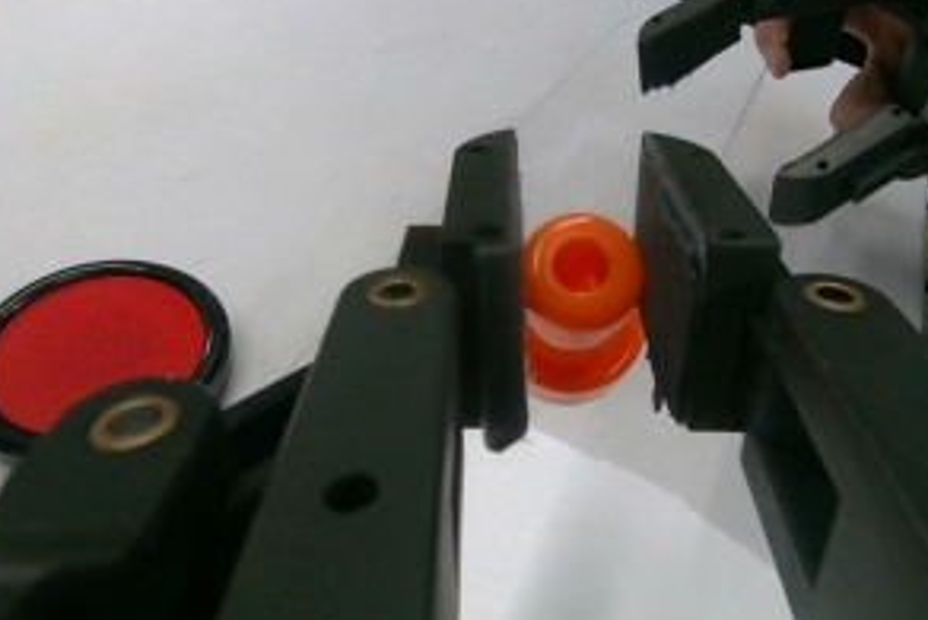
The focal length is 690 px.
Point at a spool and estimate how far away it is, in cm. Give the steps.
Position in the image: (580, 255)
Edges: (581, 214), (587, 395)
Span in the image = √((587 − 581)² + (395 − 214)²) = 181 px
Physical span ≈ 2.9 cm
Depth = focal length × physical span ÷ span in the image = 690 × 2.9 ÷ 181 = 11.1 cm
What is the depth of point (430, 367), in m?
0.065
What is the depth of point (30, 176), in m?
0.250
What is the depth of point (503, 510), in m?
0.202
